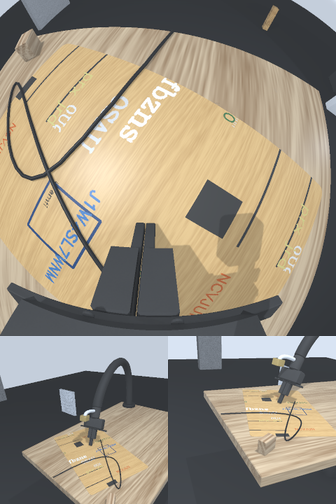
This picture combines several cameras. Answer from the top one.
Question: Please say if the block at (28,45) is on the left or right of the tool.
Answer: left

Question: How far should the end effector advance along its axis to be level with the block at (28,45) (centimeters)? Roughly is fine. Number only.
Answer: 8

